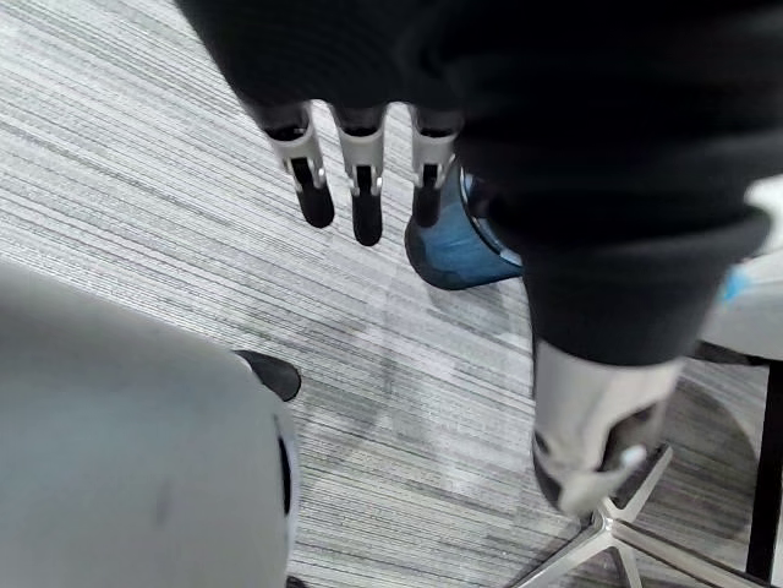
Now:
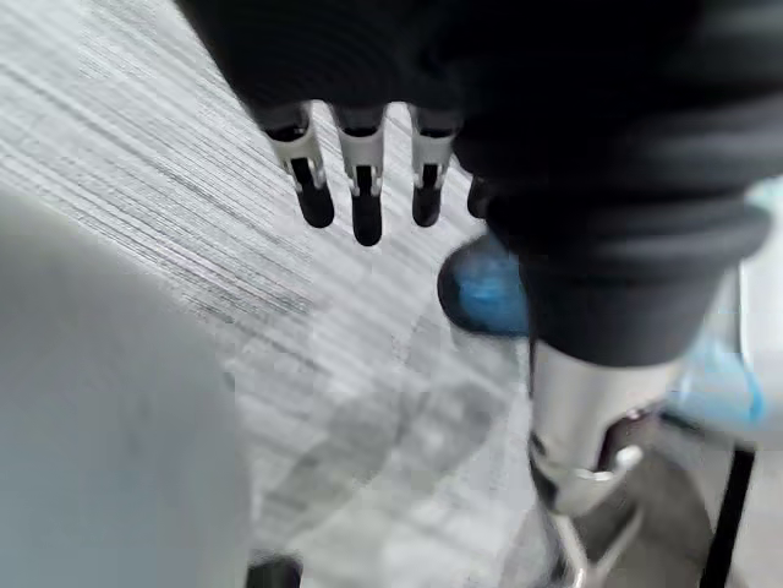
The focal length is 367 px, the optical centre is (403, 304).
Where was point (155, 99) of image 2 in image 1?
[87, 102]
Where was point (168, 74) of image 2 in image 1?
[95, 76]
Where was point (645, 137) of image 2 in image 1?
on the gripper
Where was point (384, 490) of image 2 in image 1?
[376, 459]
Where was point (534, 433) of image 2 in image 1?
on the gripper
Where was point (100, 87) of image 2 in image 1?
[34, 101]
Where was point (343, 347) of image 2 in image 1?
[311, 319]
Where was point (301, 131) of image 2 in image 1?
on the gripper
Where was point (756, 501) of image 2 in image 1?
out of view
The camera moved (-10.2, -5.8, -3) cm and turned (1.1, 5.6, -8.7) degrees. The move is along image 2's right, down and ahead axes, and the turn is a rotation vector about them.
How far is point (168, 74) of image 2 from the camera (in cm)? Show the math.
In image 1: (95, 76)
Lens distortion: small
With the camera's turn undone = (95, 76) rotated by (-1.1, -5.6, 8.7) degrees = (75, 16)
Shift in x = 75 − 168 = -93 px
Pixels from centre = 75 − 403 = -328 px
Depth = (focal length × move right − pixels from centre × move ahead) ÷ shift = (367 × (-10.2) − (-328) × (-3)) ÷ (-93) = (-3743.4 − 984) ÷ (-93) = -4727.4 ÷ (-93) = 50.8 cm
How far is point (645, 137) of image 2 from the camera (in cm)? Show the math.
In image 1: it moves with the camera, so can't triangulate
Estimated depth ≈ 4.3 cm
